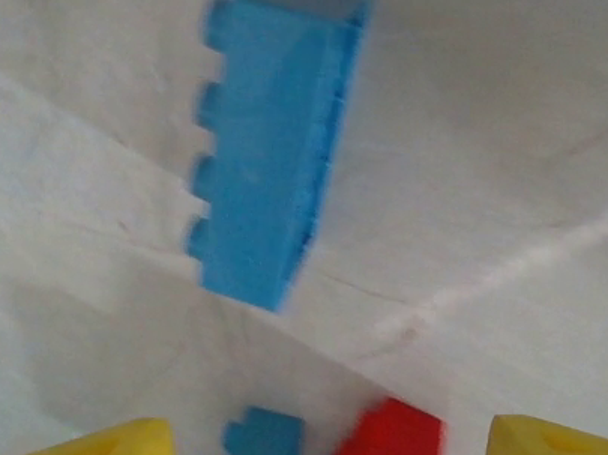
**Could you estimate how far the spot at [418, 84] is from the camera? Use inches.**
approx. 5 inches

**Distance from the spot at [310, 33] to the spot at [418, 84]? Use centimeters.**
approx. 4 centimeters

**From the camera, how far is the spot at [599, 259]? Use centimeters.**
approx. 14 centimeters

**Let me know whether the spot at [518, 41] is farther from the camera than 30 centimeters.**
nope

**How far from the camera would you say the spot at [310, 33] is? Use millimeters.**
approx. 94 millimeters

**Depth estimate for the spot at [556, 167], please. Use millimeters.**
approx. 127 millimeters

